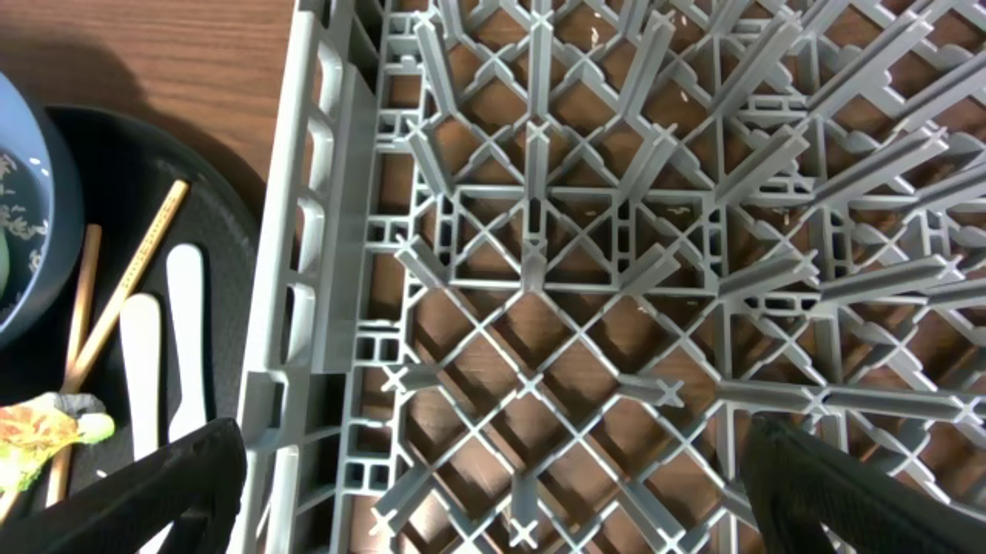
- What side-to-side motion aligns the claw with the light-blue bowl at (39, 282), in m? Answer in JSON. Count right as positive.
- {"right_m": -0.235}
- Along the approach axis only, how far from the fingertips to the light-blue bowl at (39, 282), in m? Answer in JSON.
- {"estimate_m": 0.159}
